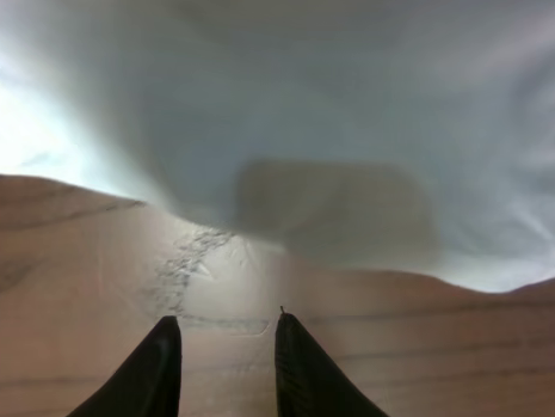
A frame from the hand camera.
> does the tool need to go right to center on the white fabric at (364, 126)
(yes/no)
Yes
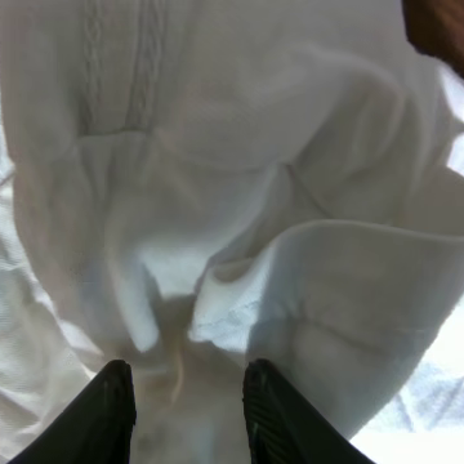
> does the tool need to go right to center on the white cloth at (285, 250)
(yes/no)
Yes
